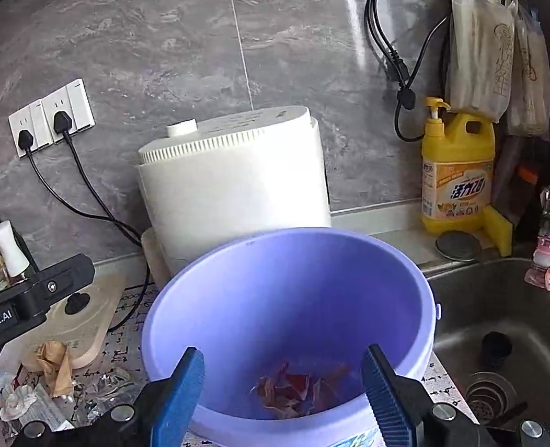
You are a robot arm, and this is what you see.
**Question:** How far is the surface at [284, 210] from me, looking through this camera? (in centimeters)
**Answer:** 30.6 centimeters.

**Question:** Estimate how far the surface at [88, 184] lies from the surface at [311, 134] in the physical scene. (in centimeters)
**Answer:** 40.5 centimeters.

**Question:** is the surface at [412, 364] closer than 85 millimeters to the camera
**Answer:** No.

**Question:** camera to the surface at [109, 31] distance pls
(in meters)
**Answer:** 0.401 meters.

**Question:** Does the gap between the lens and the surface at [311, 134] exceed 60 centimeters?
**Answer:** No.

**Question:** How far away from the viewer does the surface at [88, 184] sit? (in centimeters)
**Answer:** 49.3 centimeters.

